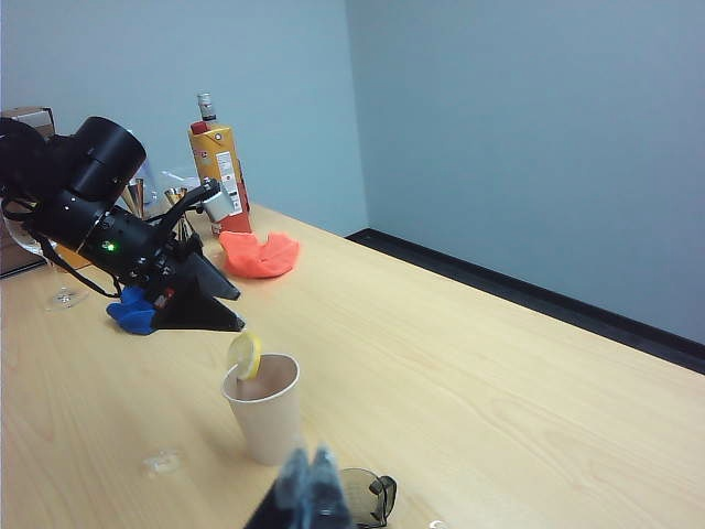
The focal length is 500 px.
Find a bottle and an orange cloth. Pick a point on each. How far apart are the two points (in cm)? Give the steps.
Bottle: at (220, 164), depth ≈ 100.8 cm
Orange cloth: at (260, 252), depth ≈ 93.1 cm
Difference across the image ≈ 20.2 cm
Depth difference = 100.8 − 93.1 = 7.7 cm
Distance = √(difference across the image² + depth difference²) = √(20.2² + 7.7²) = 21.6 cm
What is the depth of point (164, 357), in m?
0.70
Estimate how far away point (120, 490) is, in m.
0.50
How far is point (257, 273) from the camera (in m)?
0.88
